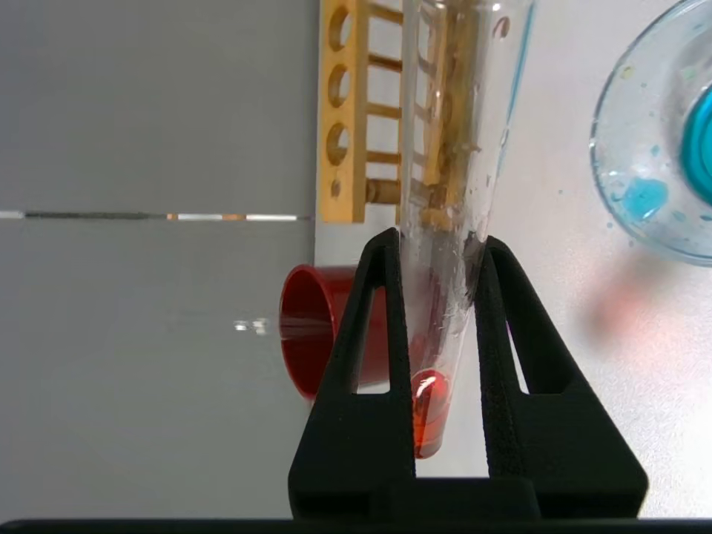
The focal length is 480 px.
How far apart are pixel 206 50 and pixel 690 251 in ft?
1.287

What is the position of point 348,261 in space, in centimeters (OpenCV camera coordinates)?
(-0.6, -0.5, 42.9)

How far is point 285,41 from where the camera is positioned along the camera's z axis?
448 millimetres

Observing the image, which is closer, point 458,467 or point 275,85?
point 458,467

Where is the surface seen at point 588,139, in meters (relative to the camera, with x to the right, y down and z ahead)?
(0.113, -0.062, 0.222)

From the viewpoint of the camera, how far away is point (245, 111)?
439 millimetres

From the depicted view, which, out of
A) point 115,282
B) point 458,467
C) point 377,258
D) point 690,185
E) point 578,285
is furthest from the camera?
point 115,282

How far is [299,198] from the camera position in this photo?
478 mm

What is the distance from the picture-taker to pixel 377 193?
26.2cm

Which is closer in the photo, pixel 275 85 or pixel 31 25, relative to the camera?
pixel 31 25

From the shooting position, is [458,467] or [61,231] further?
[61,231]

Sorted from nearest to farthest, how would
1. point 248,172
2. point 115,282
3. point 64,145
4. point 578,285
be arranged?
point 578,285
point 64,145
point 115,282
point 248,172

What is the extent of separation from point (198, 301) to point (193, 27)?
0.768 ft

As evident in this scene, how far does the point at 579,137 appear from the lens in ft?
0.744

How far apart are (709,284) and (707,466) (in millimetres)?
77

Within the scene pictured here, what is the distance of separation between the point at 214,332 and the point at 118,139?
182 millimetres

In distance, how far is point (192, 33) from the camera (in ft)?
1.338

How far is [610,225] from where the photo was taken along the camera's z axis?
0.707ft

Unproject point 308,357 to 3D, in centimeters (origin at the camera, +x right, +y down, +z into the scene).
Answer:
(-3.1, 6.1, 32.6)

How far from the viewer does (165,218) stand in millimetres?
420

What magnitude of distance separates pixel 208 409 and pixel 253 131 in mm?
261

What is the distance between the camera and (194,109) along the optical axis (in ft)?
1.369

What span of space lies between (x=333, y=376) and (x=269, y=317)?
0.401 metres
